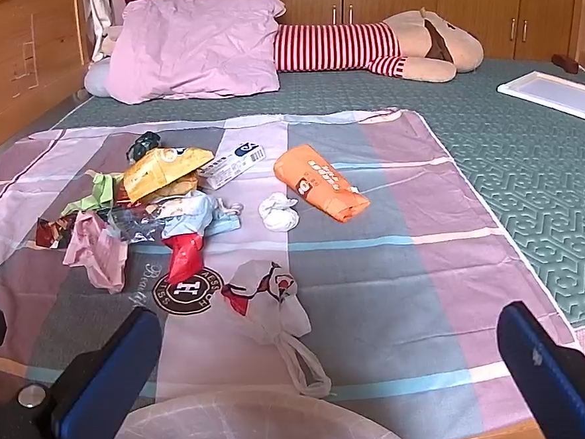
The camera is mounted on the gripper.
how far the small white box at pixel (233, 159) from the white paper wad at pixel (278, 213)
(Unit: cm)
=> Around 19.7 centimeters, point to point.
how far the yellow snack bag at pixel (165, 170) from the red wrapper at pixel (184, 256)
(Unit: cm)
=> Around 10.8 centimeters, point to point.
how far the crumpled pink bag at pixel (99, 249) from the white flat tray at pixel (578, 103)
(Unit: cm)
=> Around 126.7 centimeters, point to point.
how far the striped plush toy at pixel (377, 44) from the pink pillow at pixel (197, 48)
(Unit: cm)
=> Around 56.1 centimeters, point to point.
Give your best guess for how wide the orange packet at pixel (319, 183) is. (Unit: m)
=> Looks like 0.066 meters.
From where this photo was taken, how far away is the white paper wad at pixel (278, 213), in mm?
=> Around 517 millimeters.
